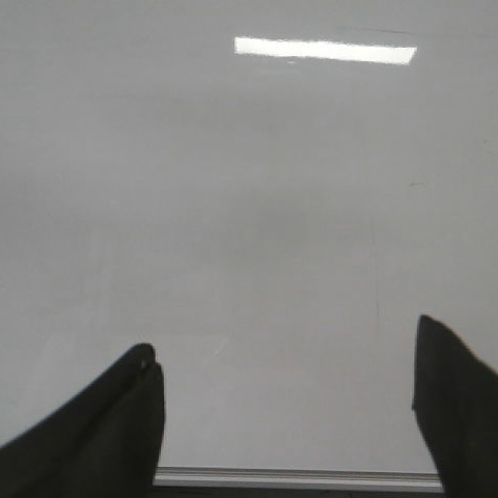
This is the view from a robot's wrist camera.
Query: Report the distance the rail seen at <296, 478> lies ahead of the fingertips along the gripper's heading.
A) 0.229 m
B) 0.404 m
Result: A)
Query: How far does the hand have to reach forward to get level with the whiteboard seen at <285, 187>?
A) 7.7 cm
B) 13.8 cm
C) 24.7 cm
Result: C)
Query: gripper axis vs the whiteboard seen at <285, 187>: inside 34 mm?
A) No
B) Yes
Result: B)
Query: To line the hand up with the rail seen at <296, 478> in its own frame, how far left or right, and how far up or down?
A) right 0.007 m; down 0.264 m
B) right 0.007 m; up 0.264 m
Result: A)
